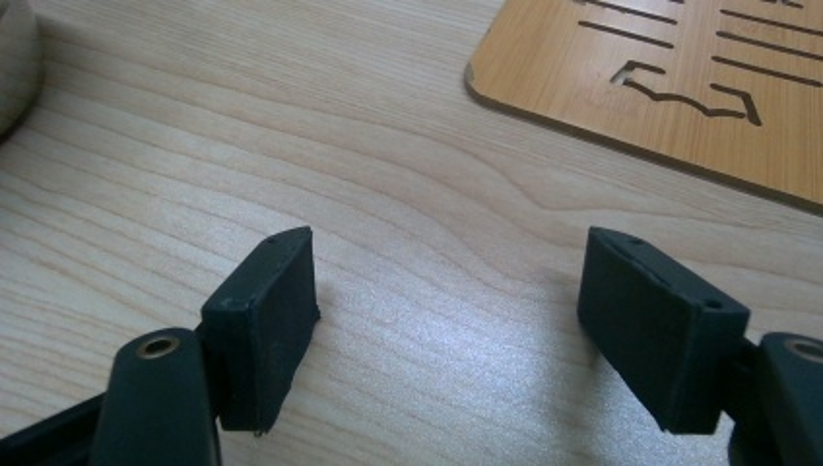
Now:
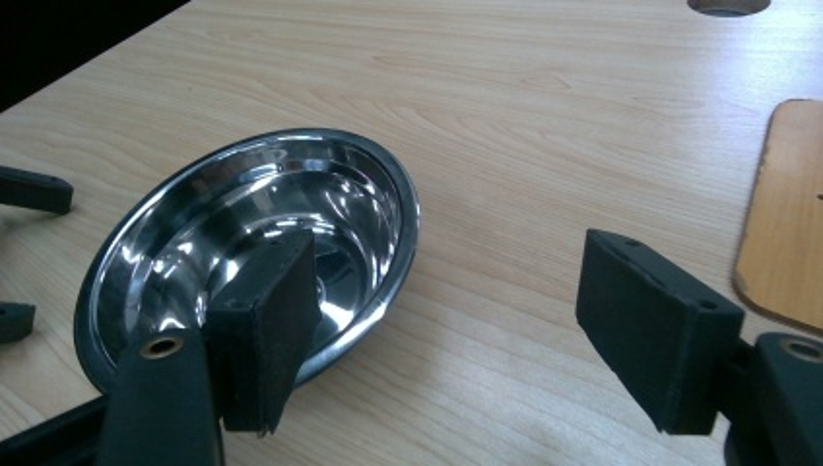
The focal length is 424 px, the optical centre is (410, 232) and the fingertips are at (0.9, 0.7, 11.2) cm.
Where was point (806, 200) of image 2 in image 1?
[555, 1]
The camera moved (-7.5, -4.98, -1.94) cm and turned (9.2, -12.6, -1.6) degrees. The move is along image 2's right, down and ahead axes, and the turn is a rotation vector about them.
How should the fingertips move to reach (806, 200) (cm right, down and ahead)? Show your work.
Match in image 1: (555, 1)
Lens distortion: small
Without the rotation = (555, 1) rotated by (-9.2, 12.6, 1.6) degrees = (660, 70)
Shift in x = 660 − 806 = -146 px
Pixels from centre = 660 − 410 = 250 px
Depth = (focal length × move right − pixels from centre × move ahead) ÷ shift = (424 × (-7.5) − 250 × (-1.94)) ÷ (-146) = (-3180 − (-485)) ÷ (-146) = -2695 ÷ (-146) = 18.5 cm
Right of the camera ≈ 17.5 cm
Down from the camera ≈ -1.4 cm
Offset = (right, down, depth) − fingertips = (17.5, -1.4, 18.5) − (0.9, 0.7, 11.2) = (16.6, -2.1, 7.3) cm
Between the fingers? no
